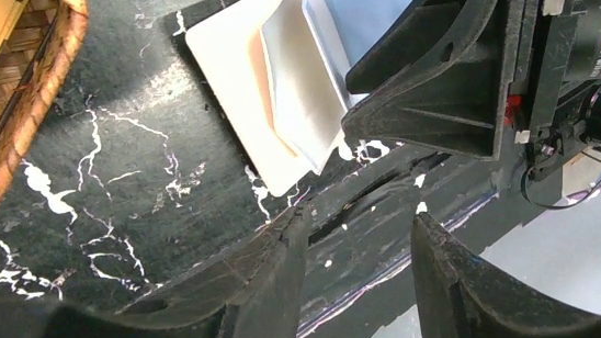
Q: how far are the fingertips from the woven tray near <40, 92>? No need to be exact. Tell me briefly. Around 4 inches to the woven tray near <40, 92>.
